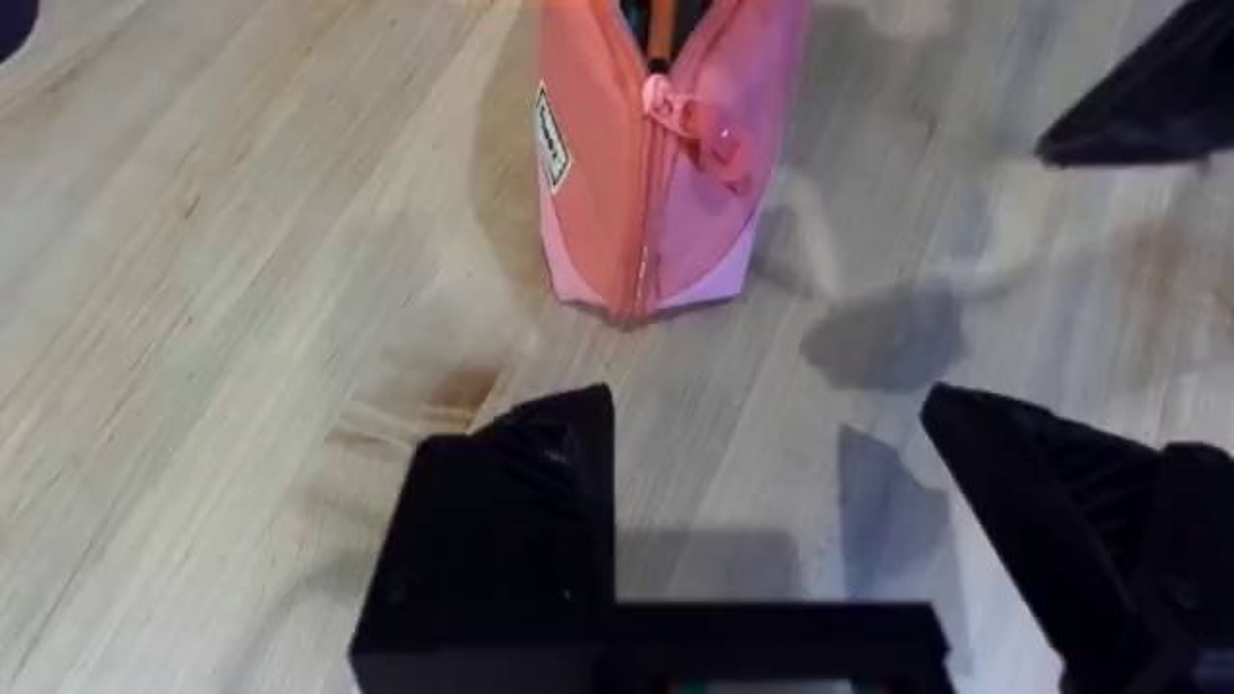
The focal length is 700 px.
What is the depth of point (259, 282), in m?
0.28
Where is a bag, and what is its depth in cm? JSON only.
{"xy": [662, 116], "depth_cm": 20.5}
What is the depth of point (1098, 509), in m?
0.14
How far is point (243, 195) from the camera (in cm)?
29.2
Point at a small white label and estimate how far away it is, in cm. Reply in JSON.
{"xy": [550, 143], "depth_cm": 26.1}
